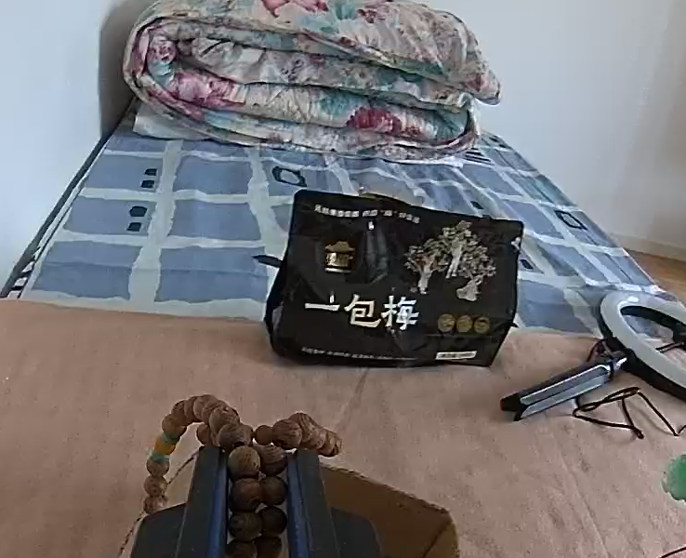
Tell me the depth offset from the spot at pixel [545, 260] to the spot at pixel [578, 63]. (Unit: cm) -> 71.8
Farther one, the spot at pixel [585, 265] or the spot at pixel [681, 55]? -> spot at pixel [681, 55]
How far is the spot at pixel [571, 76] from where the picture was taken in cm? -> 163.9
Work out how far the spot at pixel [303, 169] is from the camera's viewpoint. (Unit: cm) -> 101.5
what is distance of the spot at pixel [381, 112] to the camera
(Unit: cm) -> 112.1
